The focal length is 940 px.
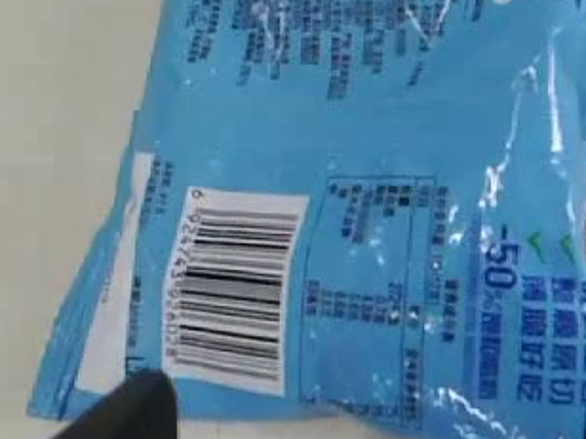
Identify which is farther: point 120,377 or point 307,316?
point 120,377

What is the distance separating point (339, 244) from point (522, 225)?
33mm

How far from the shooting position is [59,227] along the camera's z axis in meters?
0.221

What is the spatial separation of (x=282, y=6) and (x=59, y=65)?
6.8 cm

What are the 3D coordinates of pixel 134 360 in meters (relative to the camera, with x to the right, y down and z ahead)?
(-0.031, 0.028, 0.189)

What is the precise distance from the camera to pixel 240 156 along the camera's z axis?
0.606 feet

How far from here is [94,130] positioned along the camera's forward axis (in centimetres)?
22.5

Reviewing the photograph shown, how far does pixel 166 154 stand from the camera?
0.193 meters

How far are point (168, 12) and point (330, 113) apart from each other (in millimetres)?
49

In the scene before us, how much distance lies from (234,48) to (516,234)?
0.072 metres

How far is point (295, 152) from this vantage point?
18.0 centimetres

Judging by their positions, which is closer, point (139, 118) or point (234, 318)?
point (234, 318)

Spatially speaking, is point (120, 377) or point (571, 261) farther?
point (120, 377)

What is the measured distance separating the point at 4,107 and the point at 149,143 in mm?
53

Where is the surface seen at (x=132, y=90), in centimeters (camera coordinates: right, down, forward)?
(-3.8, -3.1, 22.5)

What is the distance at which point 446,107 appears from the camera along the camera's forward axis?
168 millimetres

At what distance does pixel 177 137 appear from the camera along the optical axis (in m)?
0.193

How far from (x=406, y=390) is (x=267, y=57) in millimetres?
72

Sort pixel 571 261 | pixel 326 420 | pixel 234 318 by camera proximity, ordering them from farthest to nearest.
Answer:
pixel 326 420
pixel 234 318
pixel 571 261

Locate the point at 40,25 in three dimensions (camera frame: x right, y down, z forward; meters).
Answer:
(-0.061, -0.047, 0.234)

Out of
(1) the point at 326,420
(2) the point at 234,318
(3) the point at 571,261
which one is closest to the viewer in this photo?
(3) the point at 571,261

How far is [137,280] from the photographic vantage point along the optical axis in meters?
0.191

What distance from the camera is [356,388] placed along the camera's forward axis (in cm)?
16.5
